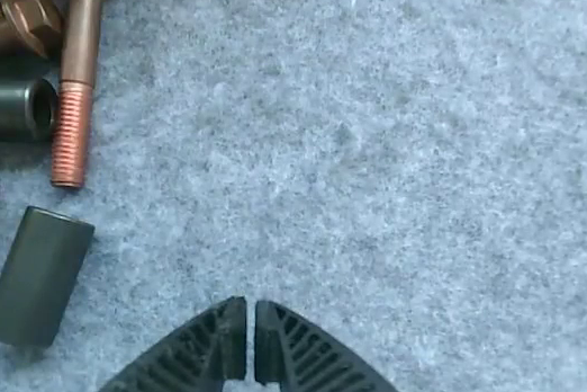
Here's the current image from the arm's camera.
Q1. Length of the sleeve near x=39, y=275?
[A] 4 cm
[B] 2 cm
A1. [A]

Q2. Guess how far the sleeve near x=39, y=275 is from the lens.
[A] 8 cm
[B] 14 cm
A2. [B]

Q3. how far the bolt near x=78, y=61 from the sleeve near x=39, y=275
[A] 6 cm
[B] 12 cm
A3. [A]

